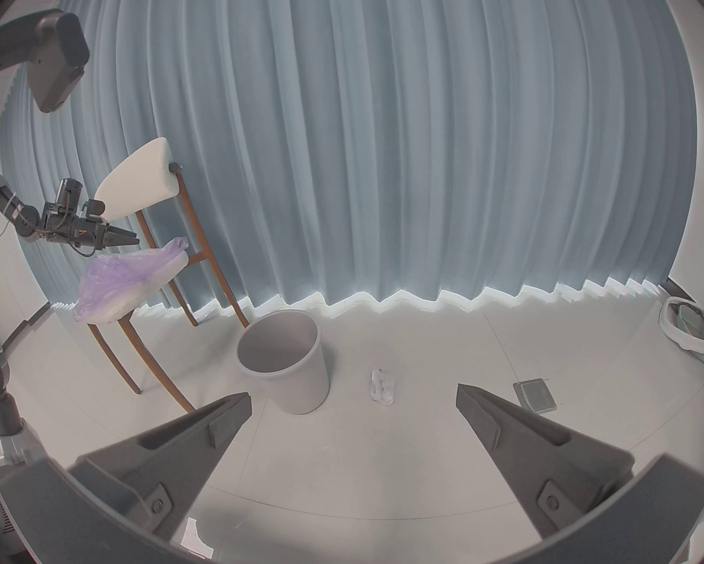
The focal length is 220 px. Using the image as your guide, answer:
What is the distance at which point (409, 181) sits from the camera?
0.70 metres

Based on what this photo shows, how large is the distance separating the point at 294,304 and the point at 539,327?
106.6 centimetres

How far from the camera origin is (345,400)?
59.7cm

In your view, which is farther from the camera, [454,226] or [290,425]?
[454,226]

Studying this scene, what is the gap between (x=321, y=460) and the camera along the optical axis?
0.45 meters

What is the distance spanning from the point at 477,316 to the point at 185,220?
4.238 ft

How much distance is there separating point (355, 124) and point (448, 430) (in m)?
0.93

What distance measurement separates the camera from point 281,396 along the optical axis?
50.8cm

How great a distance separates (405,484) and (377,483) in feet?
0.21

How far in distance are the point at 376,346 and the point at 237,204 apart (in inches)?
29.05

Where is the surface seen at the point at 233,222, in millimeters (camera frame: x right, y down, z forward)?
(-470, -238, 810)

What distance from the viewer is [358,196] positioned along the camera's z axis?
29.09 inches

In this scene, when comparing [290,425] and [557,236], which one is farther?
[557,236]

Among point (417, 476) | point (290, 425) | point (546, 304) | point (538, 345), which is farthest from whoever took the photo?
point (546, 304)

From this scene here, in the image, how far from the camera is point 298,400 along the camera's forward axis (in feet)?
1.73

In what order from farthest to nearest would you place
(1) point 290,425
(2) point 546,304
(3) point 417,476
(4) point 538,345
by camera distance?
(2) point 546,304, (4) point 538,345, (1) point 290,425, (3) point 417,476

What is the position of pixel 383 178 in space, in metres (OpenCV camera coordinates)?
(0.105, -0.354, 0.720)

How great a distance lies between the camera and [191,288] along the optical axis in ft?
3.08

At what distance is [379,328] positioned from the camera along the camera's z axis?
83.3 cm

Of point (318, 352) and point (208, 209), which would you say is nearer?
point (318, 352)

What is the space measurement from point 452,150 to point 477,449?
2.926 feet

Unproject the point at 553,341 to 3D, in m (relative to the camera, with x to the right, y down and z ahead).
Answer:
(0.789, 0.229, 0.668)

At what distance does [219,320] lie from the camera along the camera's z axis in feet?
2.96
